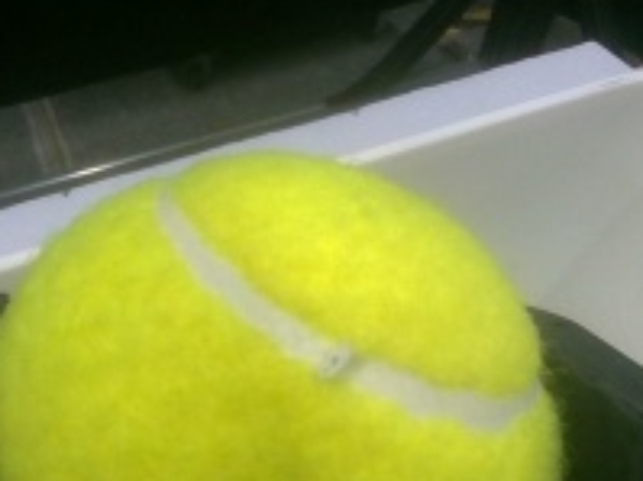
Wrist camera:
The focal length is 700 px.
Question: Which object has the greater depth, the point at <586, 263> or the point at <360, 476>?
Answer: point at <586, 263>

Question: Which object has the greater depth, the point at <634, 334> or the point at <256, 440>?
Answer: point at <634, 334>

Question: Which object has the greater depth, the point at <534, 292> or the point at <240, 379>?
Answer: point at <534, 292>

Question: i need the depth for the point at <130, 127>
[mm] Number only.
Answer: 1302

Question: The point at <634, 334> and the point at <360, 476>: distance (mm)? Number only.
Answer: 152

